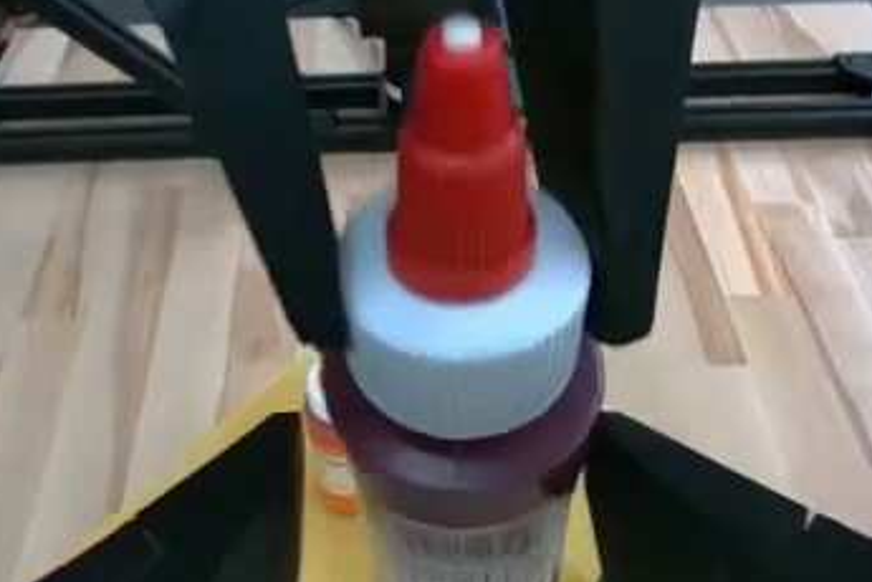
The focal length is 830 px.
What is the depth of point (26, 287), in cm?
53.3
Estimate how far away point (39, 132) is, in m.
0.615
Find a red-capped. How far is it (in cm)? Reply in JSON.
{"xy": [463, 211], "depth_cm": 7.2}
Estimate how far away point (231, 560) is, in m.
0.068
